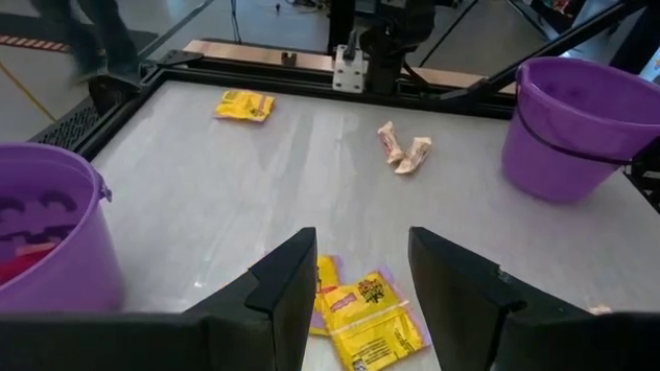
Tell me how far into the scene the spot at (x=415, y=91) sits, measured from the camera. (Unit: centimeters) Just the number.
59.0
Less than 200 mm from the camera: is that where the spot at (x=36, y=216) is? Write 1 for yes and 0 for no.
0
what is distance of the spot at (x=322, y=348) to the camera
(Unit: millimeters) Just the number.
272
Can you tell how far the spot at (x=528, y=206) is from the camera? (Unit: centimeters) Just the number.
41.7
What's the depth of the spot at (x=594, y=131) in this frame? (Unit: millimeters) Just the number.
328
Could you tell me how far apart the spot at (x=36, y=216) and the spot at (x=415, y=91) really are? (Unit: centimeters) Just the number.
53.5
